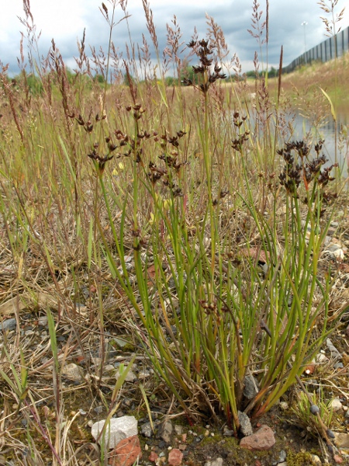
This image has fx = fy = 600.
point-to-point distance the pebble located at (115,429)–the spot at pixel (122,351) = 12.9 cm
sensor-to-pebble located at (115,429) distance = 60.9 cm
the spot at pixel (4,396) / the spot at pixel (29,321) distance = 15.3 cm
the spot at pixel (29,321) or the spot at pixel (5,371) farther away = the spot at pixel (29,321)
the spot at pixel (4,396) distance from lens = 64.7 cm
